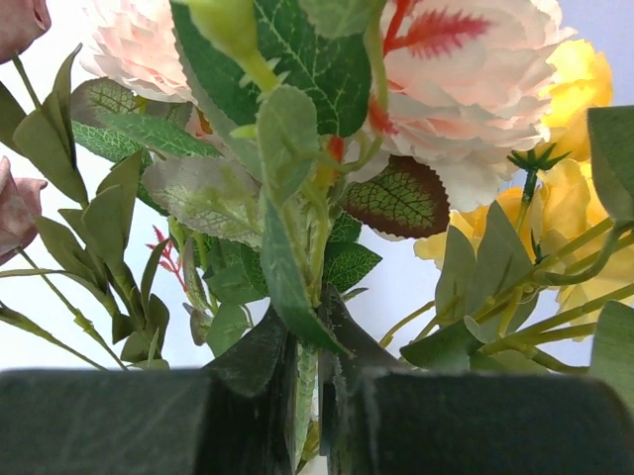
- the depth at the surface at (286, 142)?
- ~8.0 cm.
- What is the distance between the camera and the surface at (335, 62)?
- ~8.2 cm.
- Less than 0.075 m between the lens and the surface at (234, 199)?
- Nope.
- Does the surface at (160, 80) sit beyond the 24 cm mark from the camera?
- Nope.
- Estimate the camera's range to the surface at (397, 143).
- ~11.0 cm.
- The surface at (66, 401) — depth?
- ~3.2 cm.
